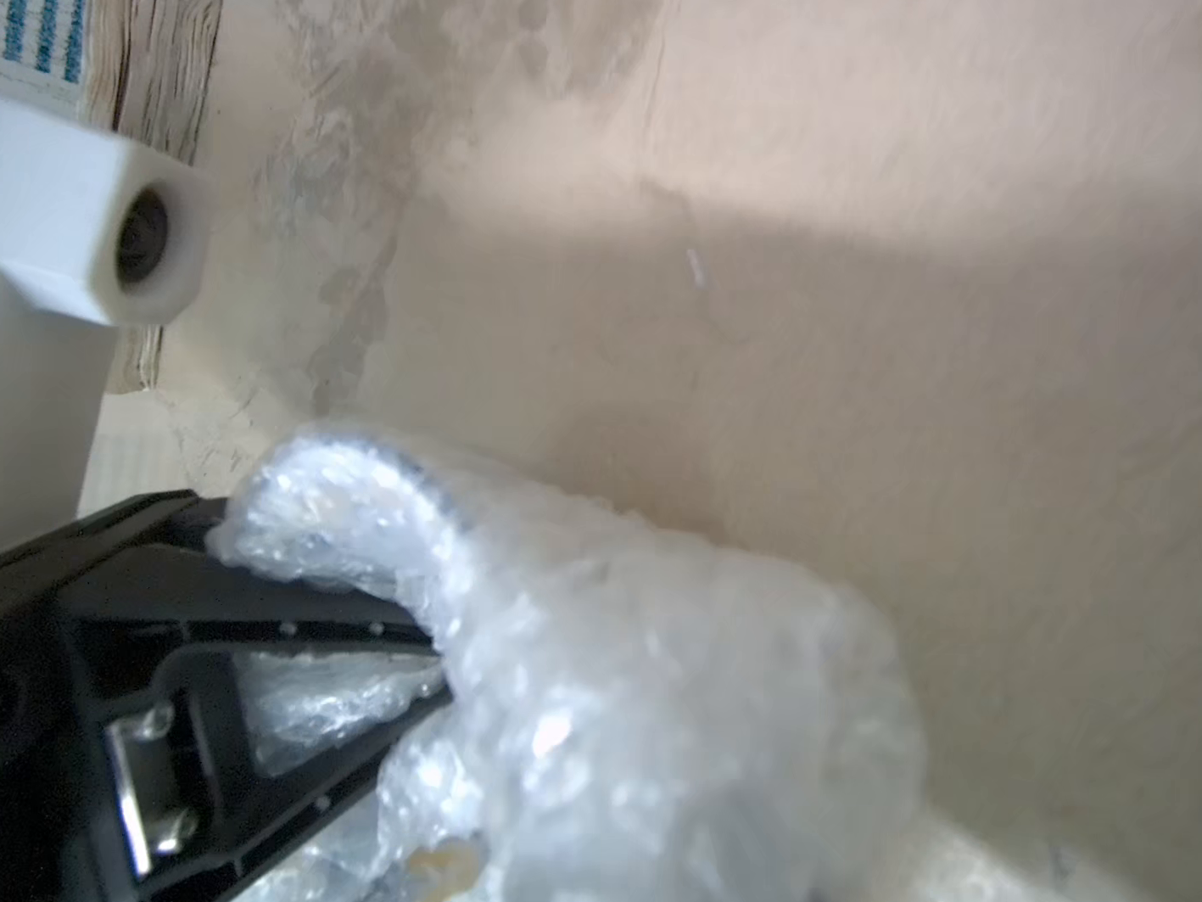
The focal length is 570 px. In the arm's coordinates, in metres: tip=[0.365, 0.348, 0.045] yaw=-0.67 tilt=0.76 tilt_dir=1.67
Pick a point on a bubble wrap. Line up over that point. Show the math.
Bubble wrap: pixel (673, 749)
Going straight down, the gripper lands at: (758, 678)
Error right in the image ≈ 0.018 m (measured parallel to the ground, though from here the point appears left of the landing spot)
Error up in the image ≈ 0.014 m (measured parallel to the ground, though from here the point appears below the landing spot)
Image right, in the arm's axes = (cos(yaw), sin(yaw)) = (cos(-0.67), sin(-0.67)) = (0.784, -0.621)
Image up, in the arm's axes = (-sin(yaw), cos(yaw)) = (0.621, 0.784)
Move = error right * image right + error up * image up = 0.018 * (0.784, -0.621) + 0.014 * (0.621, 0.784) = (0.023, 0.000) m
Target = tip + move = (0.365, 0.348) + (0.023, 0.000) = (0.388, 0.348) m
Length of the move = sqrt(0.023^2 + 0.000^2) = 0.023 m
Lined up before moving (within 0.02 m)? 0.023 >= 0.02, so no
